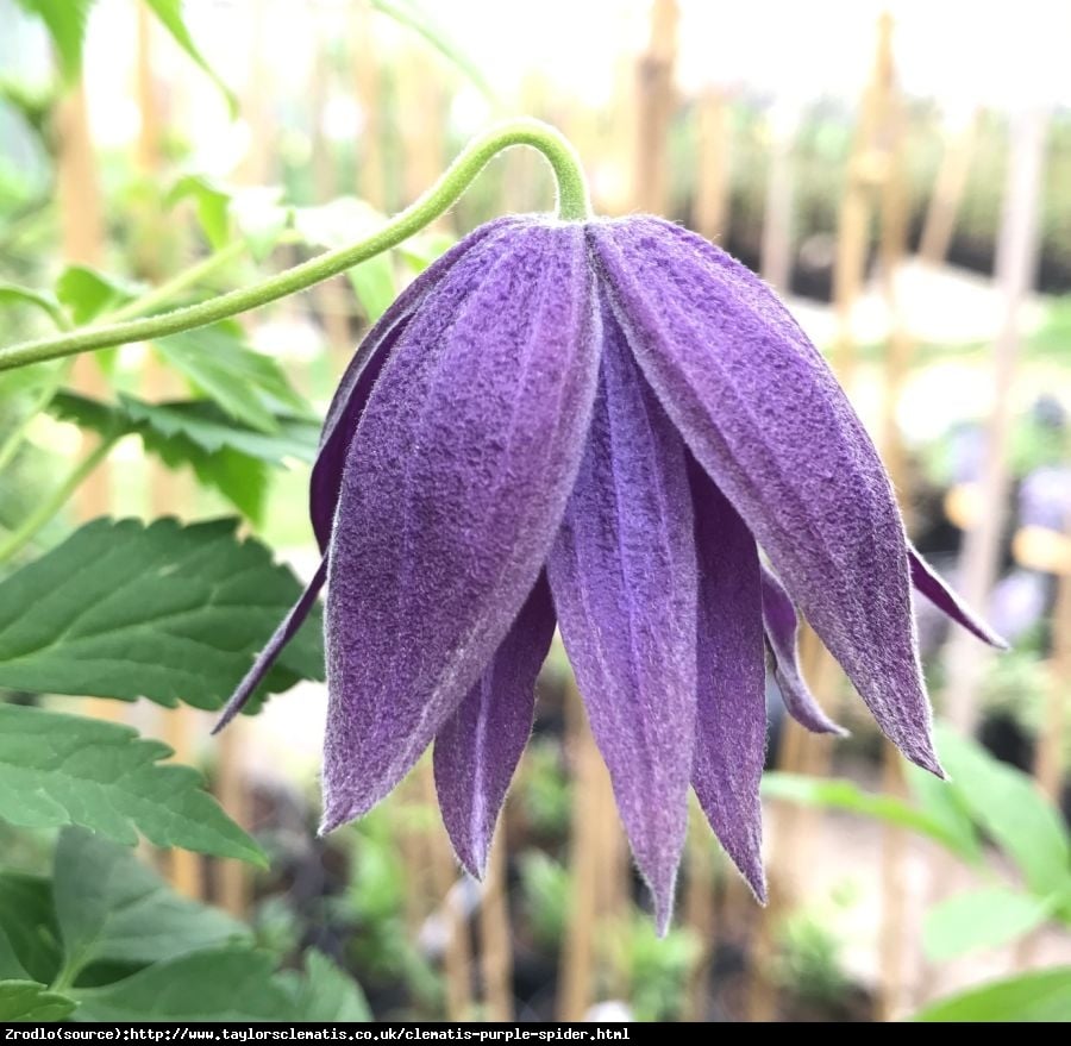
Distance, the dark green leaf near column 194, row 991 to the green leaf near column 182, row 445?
5 cm

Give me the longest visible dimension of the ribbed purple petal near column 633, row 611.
4 cm

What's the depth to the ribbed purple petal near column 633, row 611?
10 cm

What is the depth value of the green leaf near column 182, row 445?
14 cm

